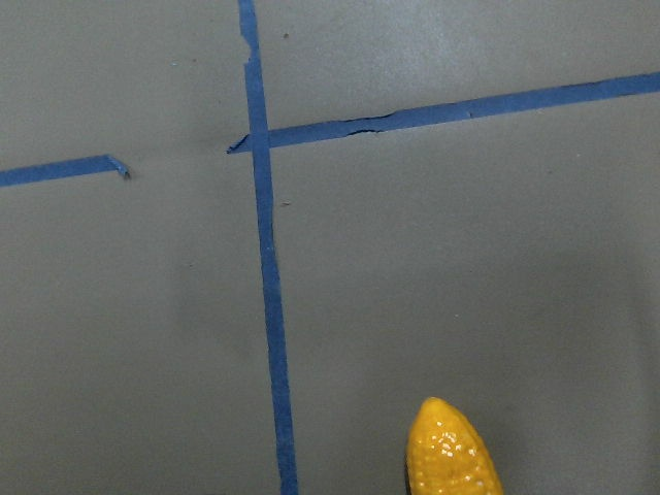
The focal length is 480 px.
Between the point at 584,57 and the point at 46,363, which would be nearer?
the point at 584,57

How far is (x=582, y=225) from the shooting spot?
0.241 m

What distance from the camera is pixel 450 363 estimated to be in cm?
24.5

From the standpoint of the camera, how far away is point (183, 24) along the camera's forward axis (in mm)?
277

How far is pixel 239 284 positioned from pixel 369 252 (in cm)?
7.3

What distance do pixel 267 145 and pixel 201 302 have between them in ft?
0.310

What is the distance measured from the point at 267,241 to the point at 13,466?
0.196 meters

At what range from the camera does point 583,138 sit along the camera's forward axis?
244 mm

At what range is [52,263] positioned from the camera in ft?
0.910

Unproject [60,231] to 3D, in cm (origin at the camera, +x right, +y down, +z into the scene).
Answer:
(-15.8, -0.8, 27.8)

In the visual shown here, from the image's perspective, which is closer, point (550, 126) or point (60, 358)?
point (550, 126)

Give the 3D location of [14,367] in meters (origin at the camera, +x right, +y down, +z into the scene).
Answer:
(-0.184, 0.071, 0.276)

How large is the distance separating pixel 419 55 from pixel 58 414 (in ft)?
0.932

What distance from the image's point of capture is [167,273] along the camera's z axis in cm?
26.8

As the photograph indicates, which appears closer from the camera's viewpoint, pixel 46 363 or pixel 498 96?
pixel 498 96

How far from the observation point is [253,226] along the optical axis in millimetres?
263

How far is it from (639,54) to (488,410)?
19.8 cm

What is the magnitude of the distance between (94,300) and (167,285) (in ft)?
0.147

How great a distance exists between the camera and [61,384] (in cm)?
27.2

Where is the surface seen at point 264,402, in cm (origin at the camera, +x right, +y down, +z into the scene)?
(-3.6, 8.4, 25.5)

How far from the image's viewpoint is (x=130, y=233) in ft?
0.893
